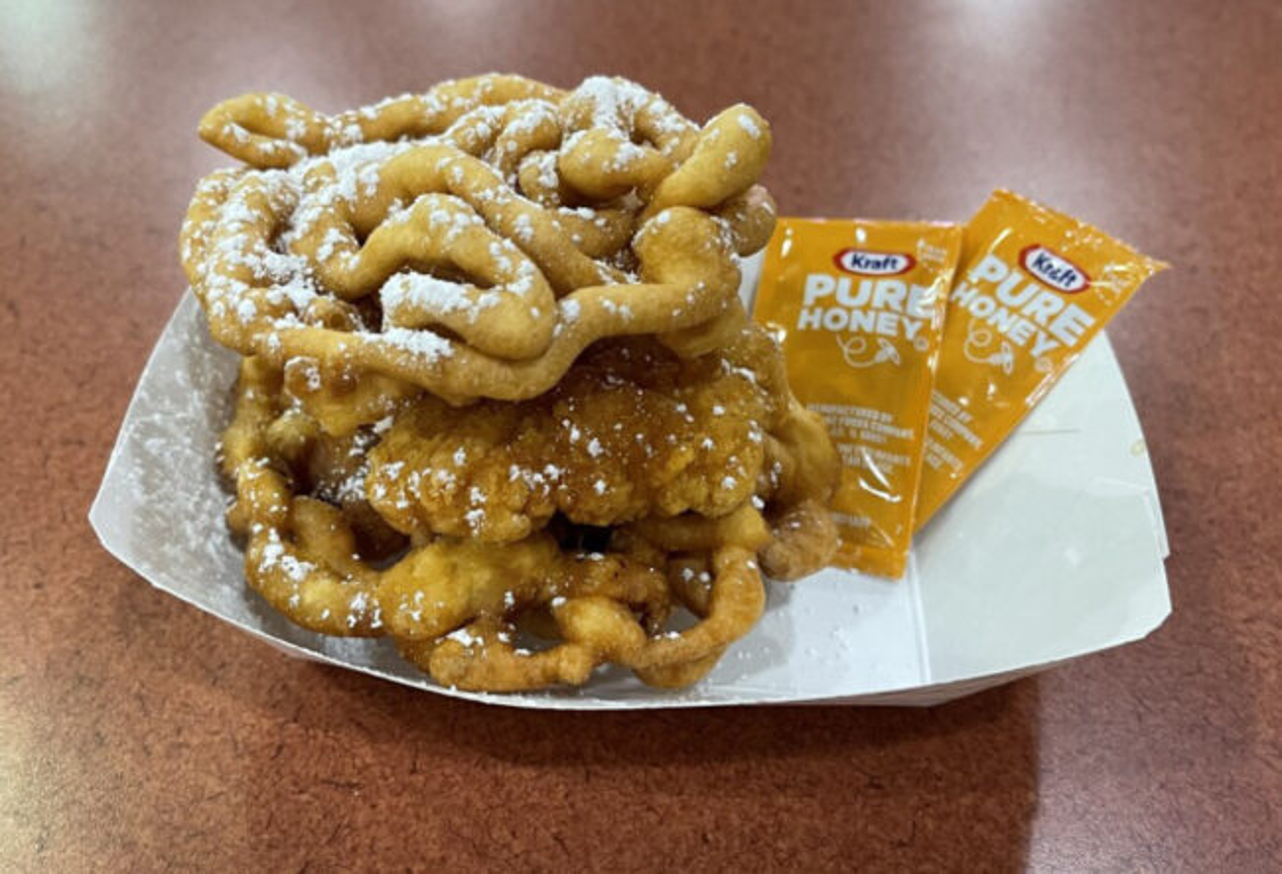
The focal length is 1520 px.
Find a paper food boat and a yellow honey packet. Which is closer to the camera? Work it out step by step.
Paper food boat: at (815, 630), depth ≈ 31.5 cm
Yellow honey packet: at (862, 362), depth ≈ 34.6 cm
Compare the depths: 31.5 < 34.6
Closer: paper food boat
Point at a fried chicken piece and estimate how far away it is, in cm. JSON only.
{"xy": [582, 446], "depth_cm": 26.7}
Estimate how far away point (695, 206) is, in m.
0.260
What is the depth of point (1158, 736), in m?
0.302
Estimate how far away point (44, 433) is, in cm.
34.1
